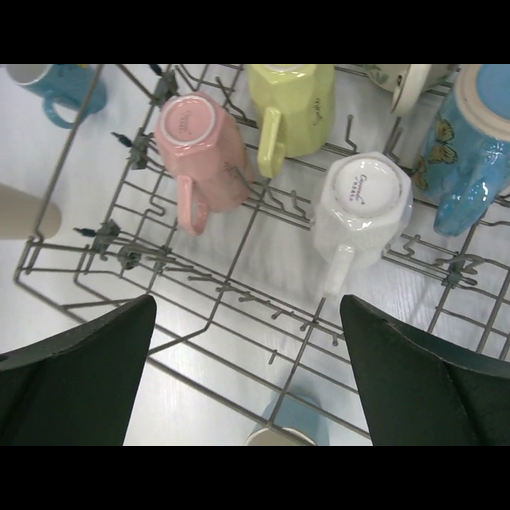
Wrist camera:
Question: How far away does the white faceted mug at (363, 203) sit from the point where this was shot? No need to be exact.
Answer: around 9 inches

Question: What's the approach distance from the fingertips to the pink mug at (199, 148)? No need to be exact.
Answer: around 6 inches

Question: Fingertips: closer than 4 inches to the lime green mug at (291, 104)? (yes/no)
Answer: no

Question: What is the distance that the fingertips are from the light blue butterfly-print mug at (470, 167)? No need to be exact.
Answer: around 8 inches

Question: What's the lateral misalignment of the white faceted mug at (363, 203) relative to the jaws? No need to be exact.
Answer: right: 3 inches

